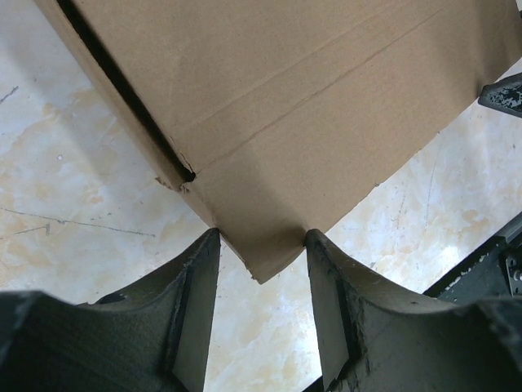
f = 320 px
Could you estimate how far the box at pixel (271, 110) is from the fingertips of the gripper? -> about 5.8cm
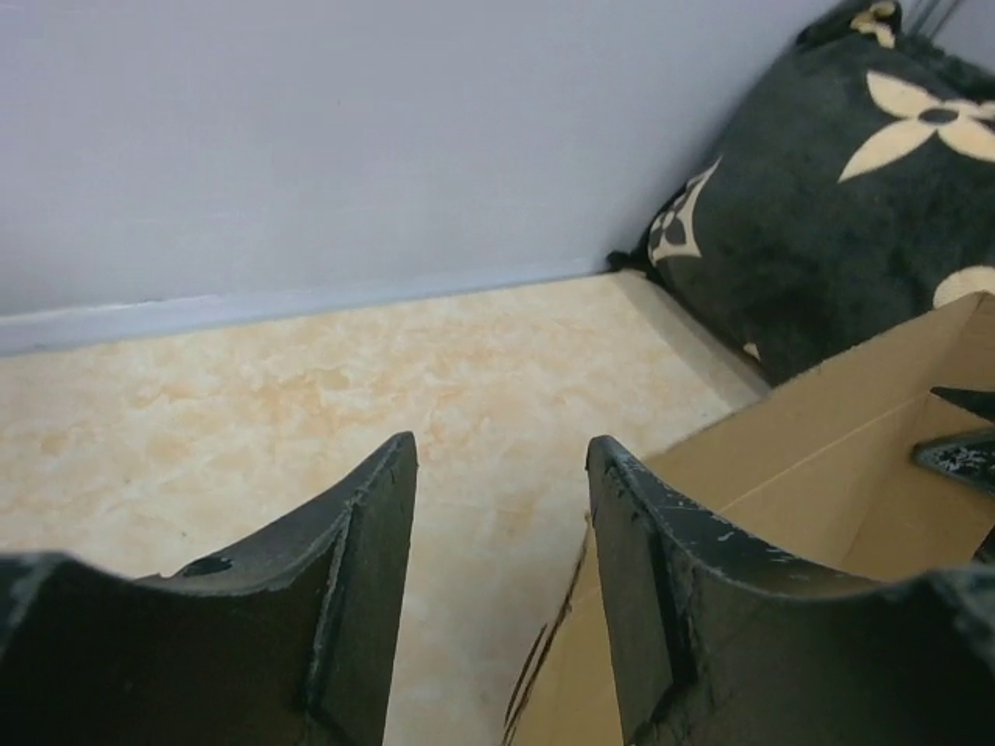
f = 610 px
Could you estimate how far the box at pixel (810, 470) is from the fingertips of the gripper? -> about 19.3cm
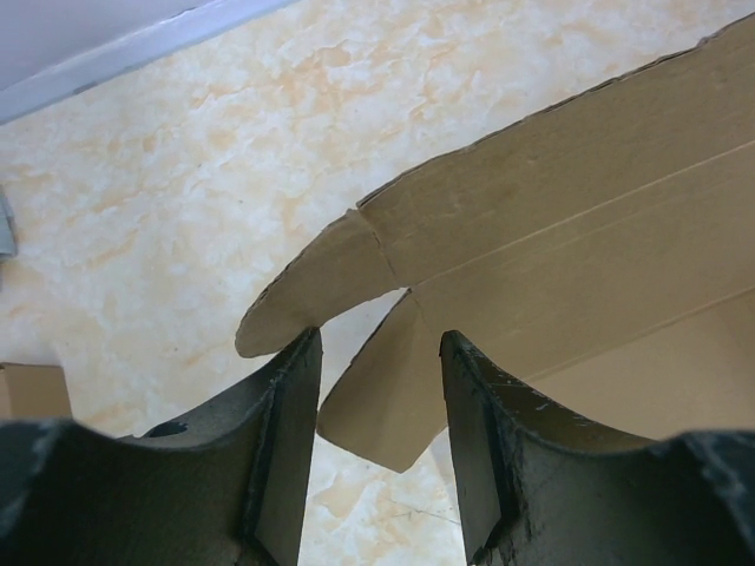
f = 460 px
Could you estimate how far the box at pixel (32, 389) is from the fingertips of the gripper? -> about 36.0cm
